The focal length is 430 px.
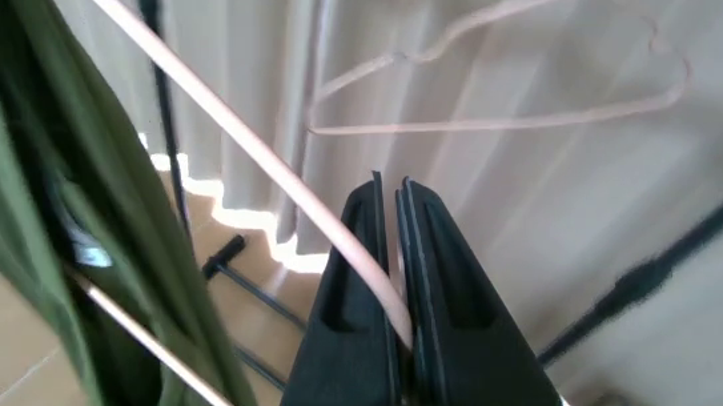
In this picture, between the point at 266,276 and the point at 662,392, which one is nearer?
the point at 662,392

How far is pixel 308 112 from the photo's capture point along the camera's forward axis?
899 mm

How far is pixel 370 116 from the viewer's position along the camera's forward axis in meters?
0.852

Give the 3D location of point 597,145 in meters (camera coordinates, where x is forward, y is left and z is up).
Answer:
(0.697, -0.381, 0.092)

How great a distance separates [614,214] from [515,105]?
10.99 inches

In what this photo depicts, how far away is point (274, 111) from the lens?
3.155 feet

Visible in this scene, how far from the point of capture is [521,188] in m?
0.810

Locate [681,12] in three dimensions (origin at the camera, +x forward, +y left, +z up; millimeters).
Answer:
(537, -398, 237)

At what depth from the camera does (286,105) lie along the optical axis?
3.091 ft

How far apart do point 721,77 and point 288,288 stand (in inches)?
39.47

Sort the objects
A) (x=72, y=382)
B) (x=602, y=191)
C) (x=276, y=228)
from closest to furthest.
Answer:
(x=602, y=191) → (x=72, y=382) → (x=276, y=228)

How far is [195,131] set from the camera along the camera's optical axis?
114.2cm

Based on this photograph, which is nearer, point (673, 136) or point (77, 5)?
point (673, 136)

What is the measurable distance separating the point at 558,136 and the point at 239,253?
88.5cm

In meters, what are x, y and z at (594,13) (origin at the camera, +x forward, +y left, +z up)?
(0.580, -0.312, 0.253)

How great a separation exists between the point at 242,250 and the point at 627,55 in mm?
1010

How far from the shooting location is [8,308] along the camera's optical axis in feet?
3.370

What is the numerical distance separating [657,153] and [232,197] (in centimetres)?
100.5

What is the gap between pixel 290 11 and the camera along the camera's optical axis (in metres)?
0.775

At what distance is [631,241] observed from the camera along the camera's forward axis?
81.2cm

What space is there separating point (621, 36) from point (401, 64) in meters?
0.322

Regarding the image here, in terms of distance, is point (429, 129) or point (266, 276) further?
point (266, 276)

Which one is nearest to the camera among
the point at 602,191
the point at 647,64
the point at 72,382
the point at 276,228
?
the point at 647,64
